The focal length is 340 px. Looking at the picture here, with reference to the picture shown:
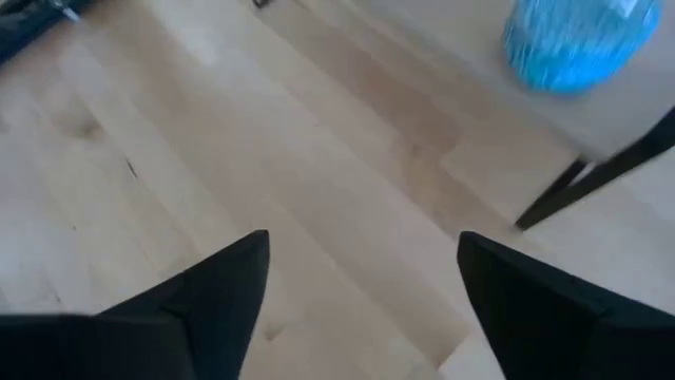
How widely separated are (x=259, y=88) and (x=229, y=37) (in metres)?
0.09

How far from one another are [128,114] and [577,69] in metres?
0.46

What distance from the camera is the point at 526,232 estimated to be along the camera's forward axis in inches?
12.35

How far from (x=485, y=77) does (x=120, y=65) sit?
457 millimetres

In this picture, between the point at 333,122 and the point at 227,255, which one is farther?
the point at 333,122

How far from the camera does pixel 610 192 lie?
0.31 m

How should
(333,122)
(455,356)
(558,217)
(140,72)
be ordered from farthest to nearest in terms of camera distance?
(140,72) > (333,122) > (558,217) > (455,356)

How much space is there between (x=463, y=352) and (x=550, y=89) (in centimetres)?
22.0

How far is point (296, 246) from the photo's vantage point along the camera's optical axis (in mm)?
340

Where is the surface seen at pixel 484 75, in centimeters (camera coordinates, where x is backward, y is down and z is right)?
(-20.5, -6.8, 8.9)

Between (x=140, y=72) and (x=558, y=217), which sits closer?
(x=558, y=217)

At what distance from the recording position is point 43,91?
0.45 meters

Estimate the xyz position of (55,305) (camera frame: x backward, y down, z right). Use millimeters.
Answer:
(-357, 122, -295)

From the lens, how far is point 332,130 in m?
0.37

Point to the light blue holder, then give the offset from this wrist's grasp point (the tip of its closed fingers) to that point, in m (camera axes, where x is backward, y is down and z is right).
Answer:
(575, 42), offset (-0.049, -0.087, 0.101)

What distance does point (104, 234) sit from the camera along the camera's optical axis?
37.4cm

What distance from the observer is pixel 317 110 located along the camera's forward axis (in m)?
0.38

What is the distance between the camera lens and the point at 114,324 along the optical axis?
42 millimetres
